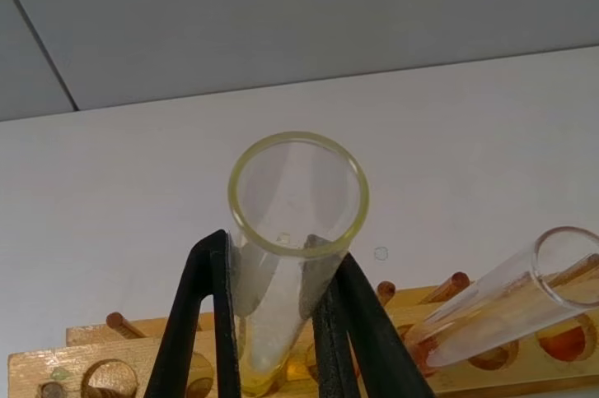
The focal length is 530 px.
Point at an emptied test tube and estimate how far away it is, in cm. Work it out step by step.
Location: (558, 278)
Endpoints: (497, 267), (525, 335)
Apparent size = √((525 - 497)² + (335 - 267)²) = 74 px
Real size ≈ 1.7 cm
Distance from the camera = focal length × real size / apparent size = 530 × 1.7 / 74 = 12.2 cm
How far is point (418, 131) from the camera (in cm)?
34.2
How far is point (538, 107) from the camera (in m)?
0.341
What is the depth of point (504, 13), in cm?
32.1
